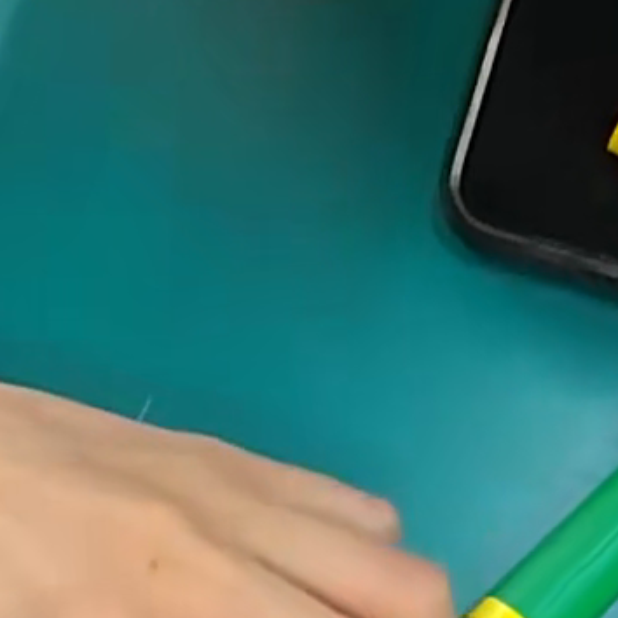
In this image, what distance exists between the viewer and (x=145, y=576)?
174 millimetres

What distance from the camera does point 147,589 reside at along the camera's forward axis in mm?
173

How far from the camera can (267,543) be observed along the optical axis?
0.189m

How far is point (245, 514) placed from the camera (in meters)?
0.191

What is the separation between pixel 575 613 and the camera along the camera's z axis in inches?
8.91

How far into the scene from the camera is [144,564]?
176mm

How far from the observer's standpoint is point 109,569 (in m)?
0.175

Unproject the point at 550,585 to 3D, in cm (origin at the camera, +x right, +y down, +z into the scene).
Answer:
(5.0, 5.7, 22.6)

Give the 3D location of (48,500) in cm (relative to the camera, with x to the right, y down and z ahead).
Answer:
(-4.4, 3.2, 18.9)

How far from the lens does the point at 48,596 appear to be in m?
0.174

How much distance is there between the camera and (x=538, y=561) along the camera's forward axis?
227mm
